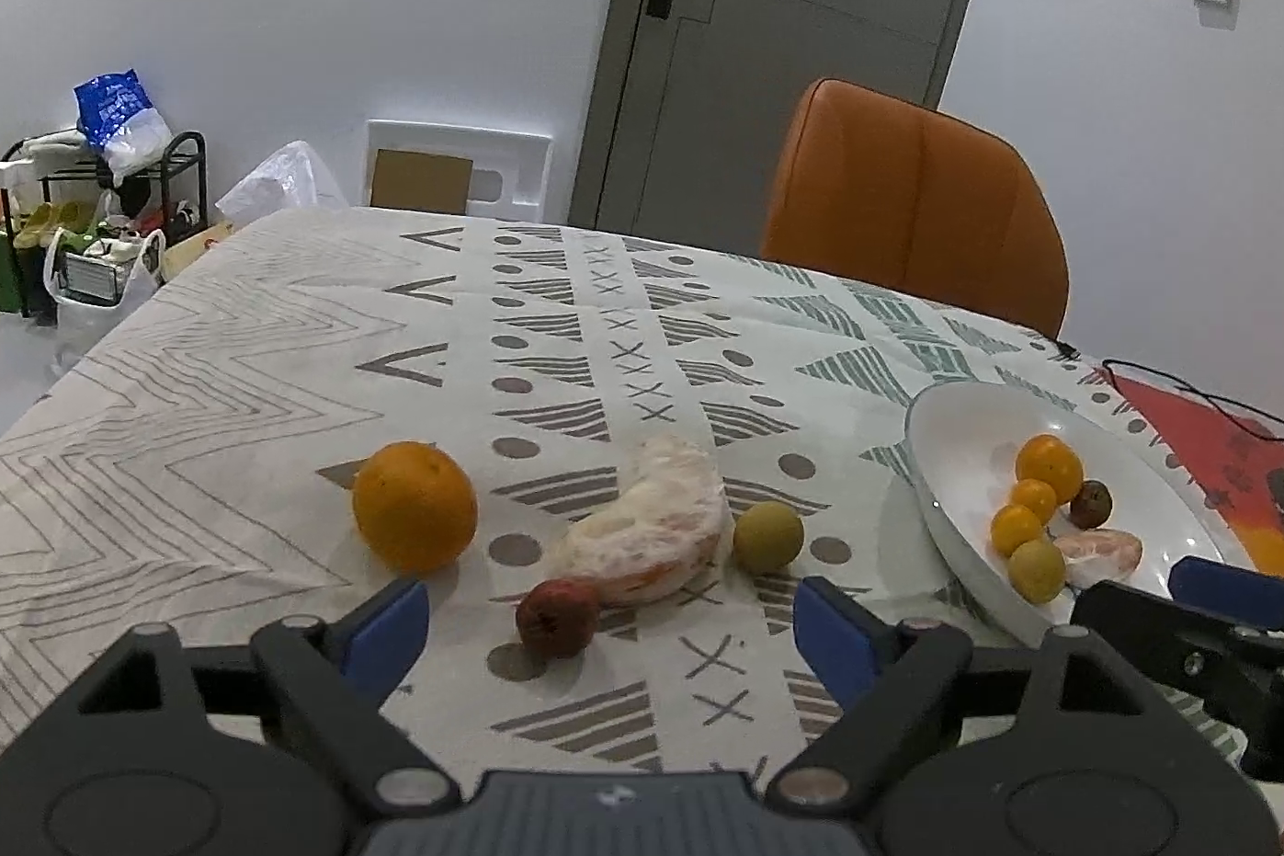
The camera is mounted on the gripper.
(1) Quick check: the whole orange located at 414,497 wider than 6.4 cm? (Y/N)
Solution: N.
(2) Which is more close to camera, the white plate located at 965,430 or the whole orange located at 414,497?
Solution: whole orange
(3) Between the small round greenish-brown fruit located at 770,530 and the small orange located at 1046,460, which is at greater depth?
Solution: small orange
